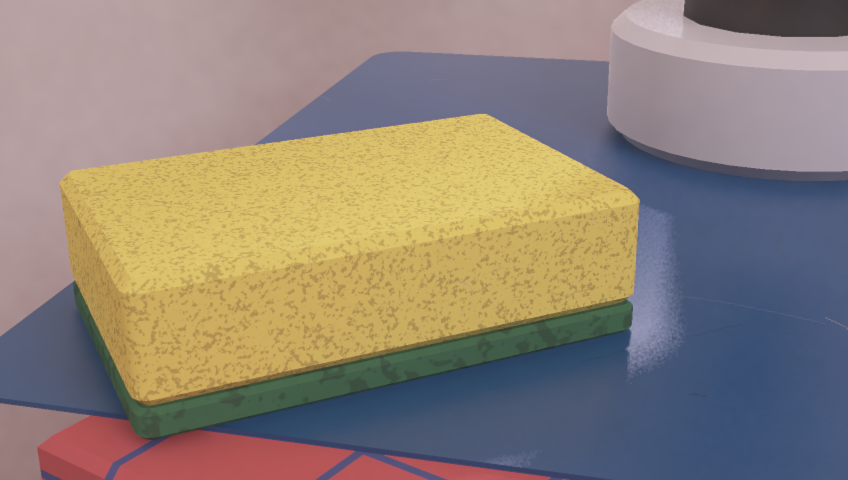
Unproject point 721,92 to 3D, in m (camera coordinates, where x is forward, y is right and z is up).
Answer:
(0.313, 0.078, 0.039)

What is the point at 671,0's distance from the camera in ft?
1.22

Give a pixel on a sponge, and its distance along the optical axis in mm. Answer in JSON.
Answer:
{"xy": [340, 265], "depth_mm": 201}

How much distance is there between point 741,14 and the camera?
1.065ft

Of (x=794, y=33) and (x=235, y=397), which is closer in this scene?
(x=235, y=397)

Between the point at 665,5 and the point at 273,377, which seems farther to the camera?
the point at 665,5

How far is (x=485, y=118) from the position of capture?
271mm

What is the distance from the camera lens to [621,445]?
19.6cm

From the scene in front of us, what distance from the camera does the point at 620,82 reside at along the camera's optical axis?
1.128 feet

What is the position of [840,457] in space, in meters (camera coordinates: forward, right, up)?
(0.191, 0.067, -0.035)

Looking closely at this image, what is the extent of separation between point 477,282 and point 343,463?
0.04 metres

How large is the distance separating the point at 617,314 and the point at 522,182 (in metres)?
0.03

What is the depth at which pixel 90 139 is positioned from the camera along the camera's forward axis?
1.615 ft

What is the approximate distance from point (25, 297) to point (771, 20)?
0.31 m

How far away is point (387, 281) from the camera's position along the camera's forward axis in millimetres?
206

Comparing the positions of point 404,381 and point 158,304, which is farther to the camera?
point 404,381

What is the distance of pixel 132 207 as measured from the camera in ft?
0.72

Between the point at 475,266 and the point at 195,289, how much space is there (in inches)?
2.00
